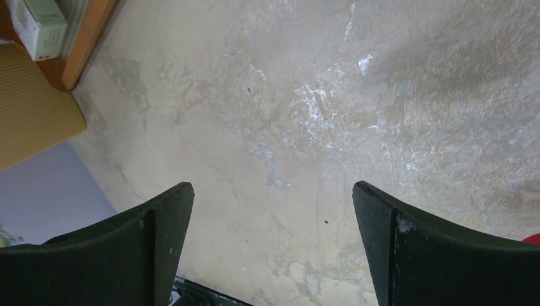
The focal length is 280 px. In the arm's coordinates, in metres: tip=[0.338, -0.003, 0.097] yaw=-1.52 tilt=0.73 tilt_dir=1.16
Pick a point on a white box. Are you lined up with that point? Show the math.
White box: at (40, 23)
Going straight down, the gripper lands at: (344, 127)
Gap right in the picture ≈ -0.384 m
Gap up in the picture ≈ 0.048 m
Picture right, in the arm's axes = (cos(yaw), sin(yaw)) = (cos(-1.52), sin(-1.52)) = (0.051, -0.999)
Picture up, in the arm's axes = (-sin(yaw), cos(yaw)) = (0.999, 0.051)
Move = gap right × picture right + gap up × picture up = -0.384 × (0.051, -0.999) + 0.048 × (0.999, 0.051) = (0.028, 0.386) m
Target = tip + move = (0.338, -0.003) + (0.028, 0.386) = (0.366, 0.383) m
Length of the move = √(0.028² + 0.386²) = 0.387 m
Lined up (within 0.02 m)? 0.387 ≥ 0.02, so no
